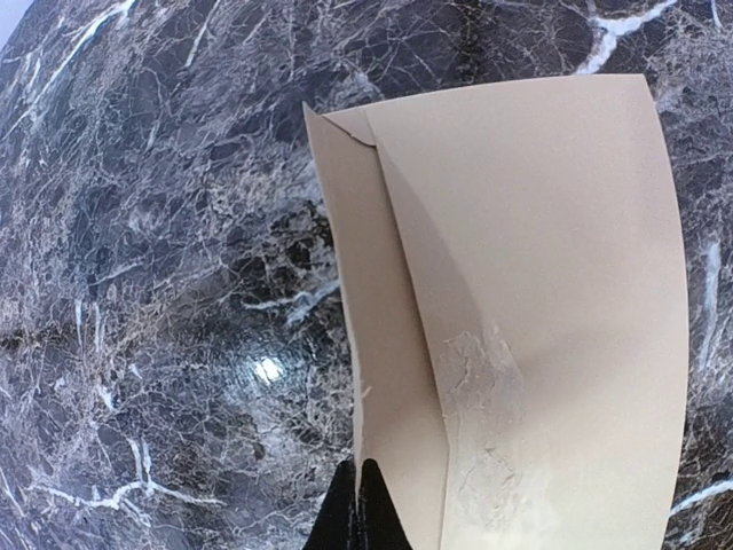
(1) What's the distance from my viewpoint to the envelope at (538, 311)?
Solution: 107 mm
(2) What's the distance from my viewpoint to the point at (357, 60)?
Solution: 122 mm
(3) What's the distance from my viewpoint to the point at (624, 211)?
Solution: 99 mm
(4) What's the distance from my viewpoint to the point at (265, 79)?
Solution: 132 mm
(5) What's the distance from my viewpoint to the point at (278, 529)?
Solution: 136 mm
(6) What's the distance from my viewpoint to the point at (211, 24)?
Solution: 139 mm
